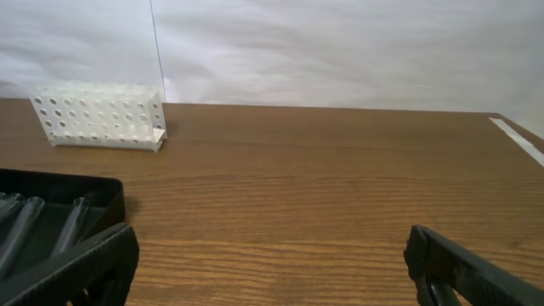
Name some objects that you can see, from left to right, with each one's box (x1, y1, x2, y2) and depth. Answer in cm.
- black plastic tray: [0, 169, 125, 277], 33.3 cm
- clear test tube: [0, 197, 44, 280], 29.4 cm
- white test tube rack: [29, 82, 167, 152], 43.2 cm
- clear test tube: [51, 197, 90, 257], 30.5 cm

